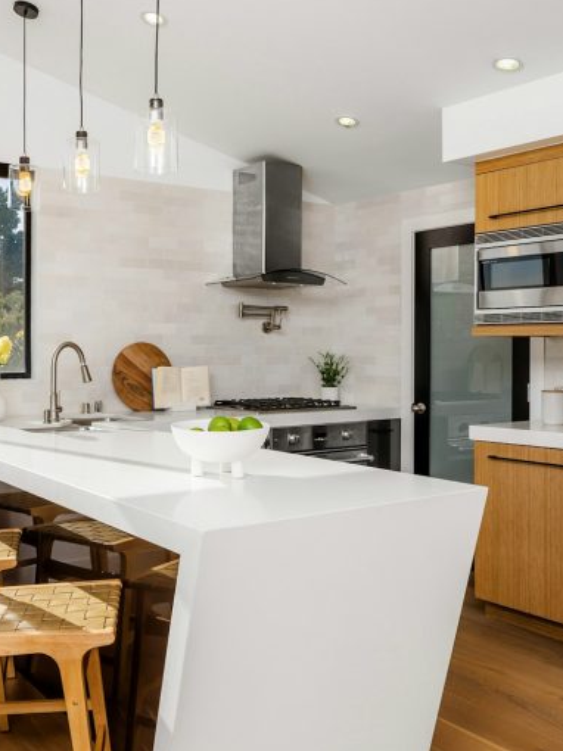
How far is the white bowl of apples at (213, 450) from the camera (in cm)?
224.6
